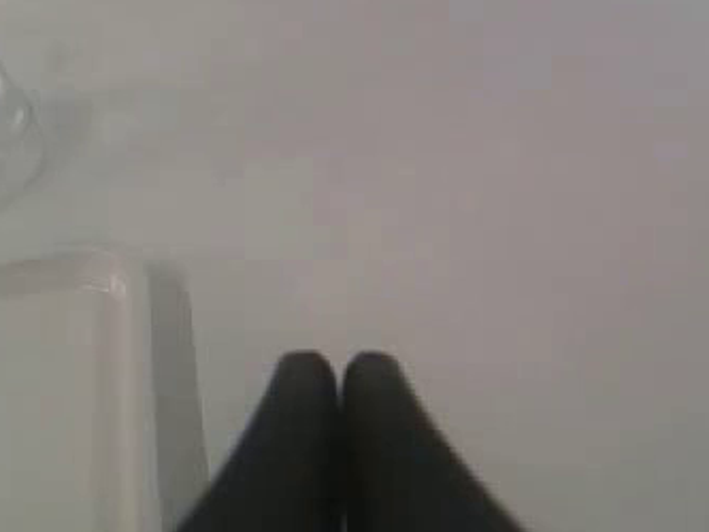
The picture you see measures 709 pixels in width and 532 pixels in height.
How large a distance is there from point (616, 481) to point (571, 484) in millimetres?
13

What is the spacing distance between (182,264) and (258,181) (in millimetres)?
59

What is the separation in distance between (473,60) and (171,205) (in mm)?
170

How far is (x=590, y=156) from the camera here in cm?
44.0

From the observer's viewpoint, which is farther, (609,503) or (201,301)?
(201,301)

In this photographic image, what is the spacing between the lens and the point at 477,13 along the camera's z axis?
1.789 ft

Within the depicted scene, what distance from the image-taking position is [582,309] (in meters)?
0.372

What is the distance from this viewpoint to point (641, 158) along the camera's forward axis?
43.5 centimetres

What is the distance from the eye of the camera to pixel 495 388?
34.8 cm

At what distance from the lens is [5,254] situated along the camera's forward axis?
0.428 m

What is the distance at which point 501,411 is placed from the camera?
0.341m

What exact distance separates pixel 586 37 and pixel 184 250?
0.234 meters

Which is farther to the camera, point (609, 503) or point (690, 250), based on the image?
point (690, 250)

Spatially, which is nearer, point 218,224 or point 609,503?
point 609,503

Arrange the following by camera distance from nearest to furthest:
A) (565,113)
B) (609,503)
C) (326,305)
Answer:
(609,503) → (326,305) → (565,113)

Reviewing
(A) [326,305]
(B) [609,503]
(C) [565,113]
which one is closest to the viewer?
(B) [609,503]

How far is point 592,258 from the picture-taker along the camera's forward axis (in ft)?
1.285

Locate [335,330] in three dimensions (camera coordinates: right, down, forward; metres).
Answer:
(-0.007, 0.023, 0.375)

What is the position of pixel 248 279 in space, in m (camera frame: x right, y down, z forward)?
(-0.041, 0.005, 0.400)

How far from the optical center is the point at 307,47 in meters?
0.535

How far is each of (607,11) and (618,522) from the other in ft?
1.012

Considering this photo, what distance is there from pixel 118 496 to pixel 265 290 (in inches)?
3.88

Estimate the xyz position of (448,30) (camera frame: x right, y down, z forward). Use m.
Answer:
(0.048, -0.121, 0.534)
